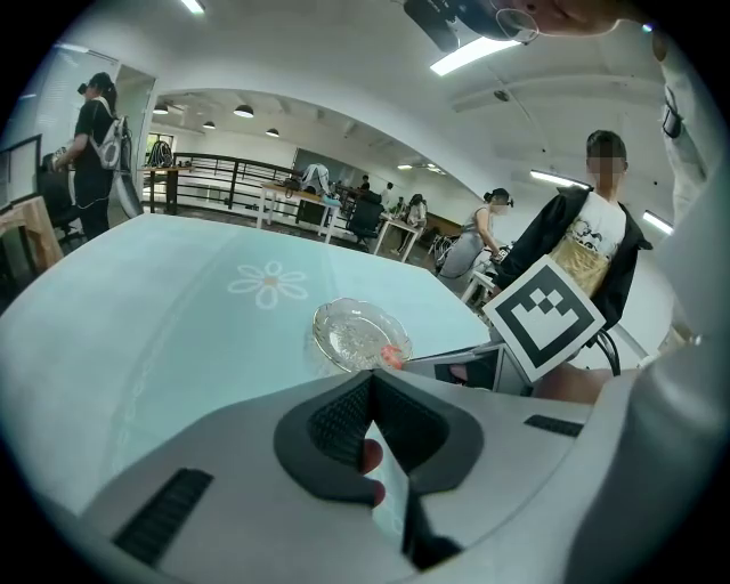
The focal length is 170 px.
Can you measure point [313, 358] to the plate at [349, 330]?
About 0.080 meters, straight-line.
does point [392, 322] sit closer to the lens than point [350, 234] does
Yep
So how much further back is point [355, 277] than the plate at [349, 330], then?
Point [355, 277] sits 0.180 meters further back.
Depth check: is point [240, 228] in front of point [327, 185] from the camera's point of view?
Yep
